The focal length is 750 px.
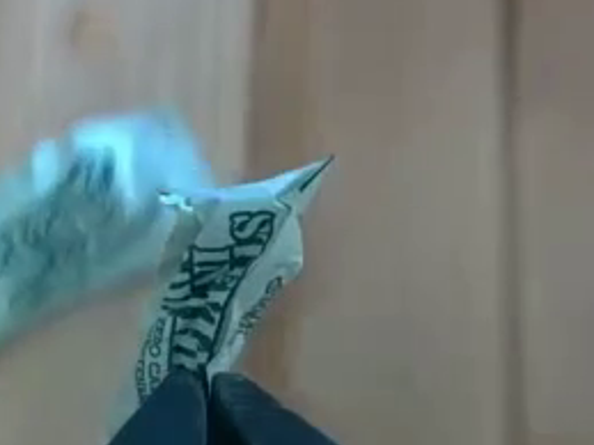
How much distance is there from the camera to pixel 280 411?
9.1 centimetres

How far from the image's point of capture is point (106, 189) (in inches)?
5.16

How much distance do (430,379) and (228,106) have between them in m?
0.06

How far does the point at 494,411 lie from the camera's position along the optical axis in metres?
0.12

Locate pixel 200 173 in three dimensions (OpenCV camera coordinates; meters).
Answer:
(-0.018, -0.009, 0.135)

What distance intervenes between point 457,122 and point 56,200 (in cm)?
7.1

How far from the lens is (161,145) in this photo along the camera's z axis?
0.447ft

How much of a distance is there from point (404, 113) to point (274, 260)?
0.133ft

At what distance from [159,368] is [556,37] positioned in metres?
0.09

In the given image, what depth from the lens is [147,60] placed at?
0.472 feet

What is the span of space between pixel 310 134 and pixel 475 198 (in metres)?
0.03

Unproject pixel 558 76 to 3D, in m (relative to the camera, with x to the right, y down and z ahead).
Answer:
(0.043, -0.024, 0.138)

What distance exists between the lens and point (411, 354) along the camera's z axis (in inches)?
5.01

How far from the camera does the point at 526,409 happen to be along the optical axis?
124 millimetres

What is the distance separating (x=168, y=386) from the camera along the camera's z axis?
0.315 feet

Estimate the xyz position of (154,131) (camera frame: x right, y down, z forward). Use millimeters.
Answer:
(-26, -17, 138)

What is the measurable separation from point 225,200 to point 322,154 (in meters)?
0.03

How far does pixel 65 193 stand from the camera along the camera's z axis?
13.1cm
